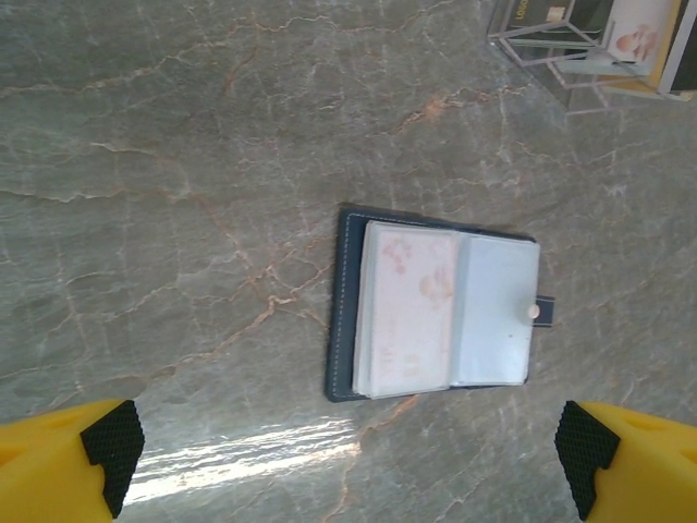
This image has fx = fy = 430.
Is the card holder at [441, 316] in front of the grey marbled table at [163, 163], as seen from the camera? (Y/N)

N

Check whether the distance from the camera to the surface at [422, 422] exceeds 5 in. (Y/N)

Y

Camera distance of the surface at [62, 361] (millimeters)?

172 mm

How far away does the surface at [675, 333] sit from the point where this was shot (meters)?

0.419 m

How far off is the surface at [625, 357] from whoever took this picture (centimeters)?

37.6 cm

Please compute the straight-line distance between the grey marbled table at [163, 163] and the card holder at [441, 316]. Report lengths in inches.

6.7 in

